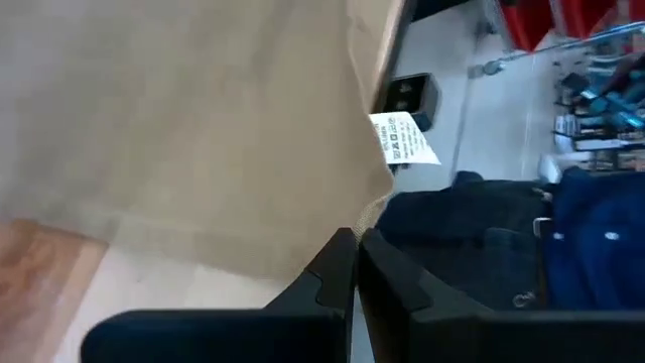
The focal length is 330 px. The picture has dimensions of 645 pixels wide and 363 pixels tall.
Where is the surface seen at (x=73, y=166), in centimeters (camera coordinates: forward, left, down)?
(14.5, 11.3, -0.8)

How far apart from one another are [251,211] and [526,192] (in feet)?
2.331

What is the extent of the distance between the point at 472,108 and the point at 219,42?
2769mm

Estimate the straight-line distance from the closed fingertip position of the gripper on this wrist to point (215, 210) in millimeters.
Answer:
114

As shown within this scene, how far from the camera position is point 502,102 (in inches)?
123.70

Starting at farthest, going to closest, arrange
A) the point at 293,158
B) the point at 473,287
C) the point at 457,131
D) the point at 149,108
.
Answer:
the point at 457,131
the point at 473,287
the point at 293,158
the point at 149,108

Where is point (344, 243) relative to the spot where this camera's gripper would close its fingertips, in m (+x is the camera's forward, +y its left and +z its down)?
(-0.019, 0.005, -0.003)

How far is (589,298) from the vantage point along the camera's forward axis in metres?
0.534

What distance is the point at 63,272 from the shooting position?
143 mm

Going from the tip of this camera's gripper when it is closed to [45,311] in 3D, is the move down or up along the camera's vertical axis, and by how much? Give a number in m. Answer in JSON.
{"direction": "down", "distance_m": 0.035}

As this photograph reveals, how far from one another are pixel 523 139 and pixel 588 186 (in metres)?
3.495

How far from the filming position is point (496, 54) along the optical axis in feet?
9.475

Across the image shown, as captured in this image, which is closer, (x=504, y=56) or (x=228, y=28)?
(x=228, y=28)

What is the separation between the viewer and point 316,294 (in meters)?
0.063

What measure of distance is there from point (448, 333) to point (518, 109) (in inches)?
161.98

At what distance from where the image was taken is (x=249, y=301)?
21.2cm

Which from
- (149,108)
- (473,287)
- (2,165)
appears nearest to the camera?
(2,165)

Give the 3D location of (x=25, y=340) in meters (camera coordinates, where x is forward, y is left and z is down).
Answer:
(0.134, 0.124, 0.064)

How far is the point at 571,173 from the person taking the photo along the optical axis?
665mm

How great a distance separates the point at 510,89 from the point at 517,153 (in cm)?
68.8

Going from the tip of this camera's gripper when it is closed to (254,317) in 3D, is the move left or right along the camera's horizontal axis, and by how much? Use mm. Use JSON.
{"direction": "left", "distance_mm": 18}

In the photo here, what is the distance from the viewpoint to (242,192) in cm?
20.9

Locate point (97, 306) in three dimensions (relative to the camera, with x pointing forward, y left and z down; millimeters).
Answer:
(152, 107, 57)

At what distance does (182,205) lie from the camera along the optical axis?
0.593ft

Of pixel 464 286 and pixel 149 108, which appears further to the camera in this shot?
pixel 464 286

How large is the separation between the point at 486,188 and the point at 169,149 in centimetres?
80.0
